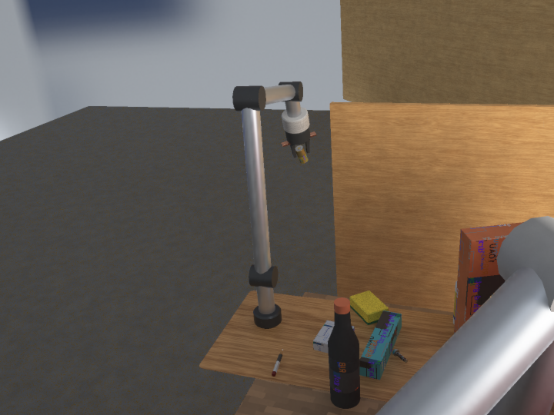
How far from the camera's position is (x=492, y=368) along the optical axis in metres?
0.530

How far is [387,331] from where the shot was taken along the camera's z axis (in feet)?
4.055

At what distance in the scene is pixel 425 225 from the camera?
1655 millimetres

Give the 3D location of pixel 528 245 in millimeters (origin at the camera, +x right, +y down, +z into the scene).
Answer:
(275, 42, 599)

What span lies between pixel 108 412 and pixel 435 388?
5.978 ft

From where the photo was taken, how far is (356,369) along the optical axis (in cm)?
106.1

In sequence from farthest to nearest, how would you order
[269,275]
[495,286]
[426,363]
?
[269,275] > [495,286] > [426,363]

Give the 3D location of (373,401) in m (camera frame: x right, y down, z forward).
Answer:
(0.193, 0.388, 1.102)

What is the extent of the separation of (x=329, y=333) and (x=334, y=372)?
0.206 meters

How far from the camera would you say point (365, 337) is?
128.6cm

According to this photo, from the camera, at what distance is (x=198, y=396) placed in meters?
2.104

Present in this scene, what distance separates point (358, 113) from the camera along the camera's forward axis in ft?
5.200

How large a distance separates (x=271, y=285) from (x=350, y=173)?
528 mm

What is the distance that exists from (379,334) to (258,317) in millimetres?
296

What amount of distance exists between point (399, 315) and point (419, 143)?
0.525 meters

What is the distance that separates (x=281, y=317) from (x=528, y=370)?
0.799 meters

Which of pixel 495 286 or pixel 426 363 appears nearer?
pixel 426 363

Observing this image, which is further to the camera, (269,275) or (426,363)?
(269,275)

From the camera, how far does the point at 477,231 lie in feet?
3.514

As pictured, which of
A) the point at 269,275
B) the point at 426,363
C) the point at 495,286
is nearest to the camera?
the point at 426,363

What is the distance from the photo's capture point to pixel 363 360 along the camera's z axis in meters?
1.156

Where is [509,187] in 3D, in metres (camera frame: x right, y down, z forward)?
(0.644, -0.054, 1.520)

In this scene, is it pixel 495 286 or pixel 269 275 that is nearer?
pixel 495 286
